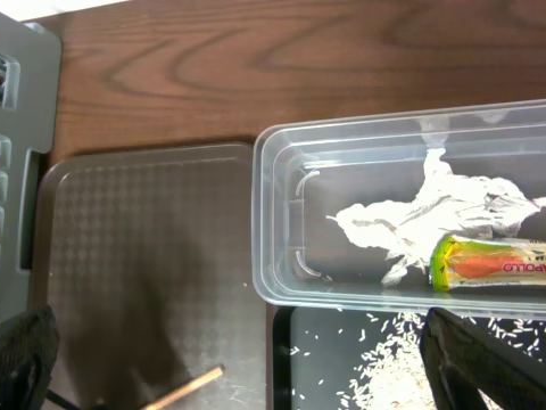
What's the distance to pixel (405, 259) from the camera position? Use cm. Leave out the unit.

32.8

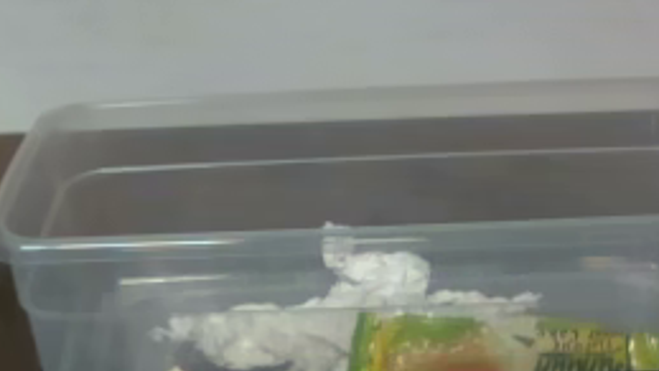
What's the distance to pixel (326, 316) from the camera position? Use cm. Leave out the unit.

33.3

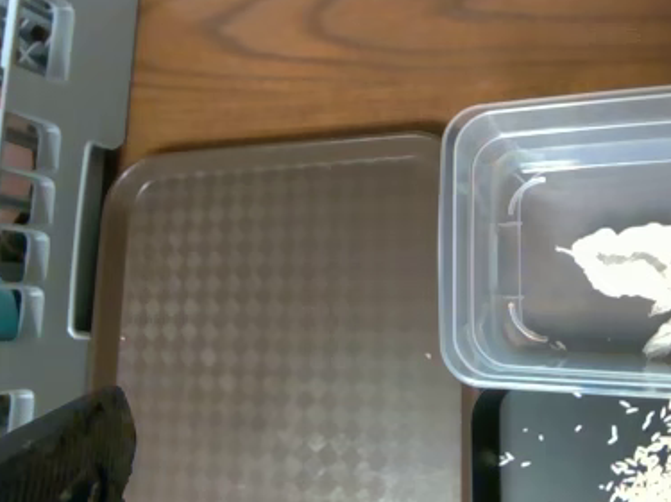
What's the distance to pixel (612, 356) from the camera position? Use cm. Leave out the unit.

31.7

